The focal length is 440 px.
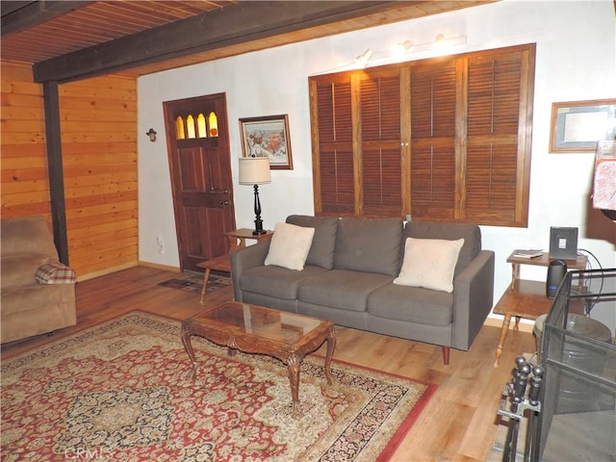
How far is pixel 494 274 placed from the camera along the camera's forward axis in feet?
11.4

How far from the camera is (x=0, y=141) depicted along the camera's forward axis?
14.4 ft

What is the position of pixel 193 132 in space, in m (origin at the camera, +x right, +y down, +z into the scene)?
(-1.34, -1.16, 5.12)

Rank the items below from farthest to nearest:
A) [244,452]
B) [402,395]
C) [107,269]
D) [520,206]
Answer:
[107,269]
[520,206]
[402,395]
[244,452]

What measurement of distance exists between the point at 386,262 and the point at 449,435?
154 cm

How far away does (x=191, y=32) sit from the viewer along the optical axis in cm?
314

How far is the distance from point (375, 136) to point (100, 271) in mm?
3858

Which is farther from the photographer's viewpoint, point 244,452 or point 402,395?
point 402,395

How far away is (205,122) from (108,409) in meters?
3.33

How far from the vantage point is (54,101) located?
4.63 meters

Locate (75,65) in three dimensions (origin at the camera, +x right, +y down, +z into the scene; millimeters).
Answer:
(-2212, -1571, 4156)

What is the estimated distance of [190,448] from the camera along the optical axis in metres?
2.19

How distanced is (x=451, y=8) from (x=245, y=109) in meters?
2.23

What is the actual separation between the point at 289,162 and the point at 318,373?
224 centimetres

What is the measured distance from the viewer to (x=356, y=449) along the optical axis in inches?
84.0

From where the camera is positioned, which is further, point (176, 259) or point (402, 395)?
point (176, 259)

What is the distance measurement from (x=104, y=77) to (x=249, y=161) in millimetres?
2393

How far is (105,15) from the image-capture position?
3129 millimetres

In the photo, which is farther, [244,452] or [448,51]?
[448,51]

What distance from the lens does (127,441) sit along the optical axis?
227cm

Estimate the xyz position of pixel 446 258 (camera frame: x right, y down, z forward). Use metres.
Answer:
(0.98, 0.19, 3.08)

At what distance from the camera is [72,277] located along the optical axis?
3703 mm

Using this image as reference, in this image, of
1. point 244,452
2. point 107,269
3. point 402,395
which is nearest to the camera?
point 244,452
